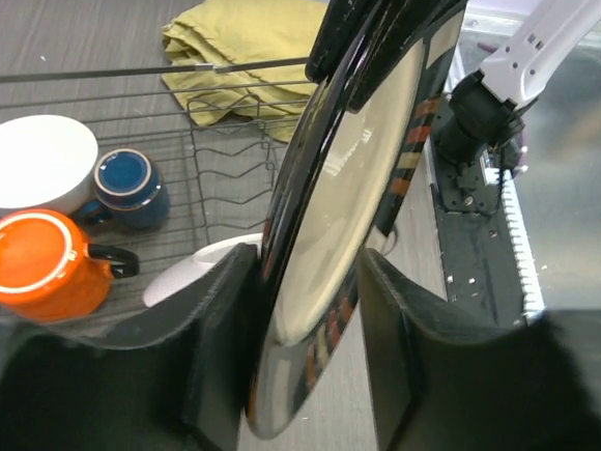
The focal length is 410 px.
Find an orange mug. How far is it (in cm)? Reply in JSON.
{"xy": [44, 272], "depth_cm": 32.3}
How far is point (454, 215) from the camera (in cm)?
54.0
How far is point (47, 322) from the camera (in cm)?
37.2
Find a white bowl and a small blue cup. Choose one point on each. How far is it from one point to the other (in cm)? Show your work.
White bowl: pixel (39, 158), depth: about 38.5 cm
Small blue cup: pixel (132, 191), depth: about 37.3 cm
Offset across the image: about 10.0 cm
Depth offset = 38.5 - 37.3 = 1.2 cm
Straight-line distance = sqrt(offset across the image^2 + depth offset^2) = sqrt(10.0^2 + 1.2^2) = 10.1 cm
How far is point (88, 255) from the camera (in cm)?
34.5
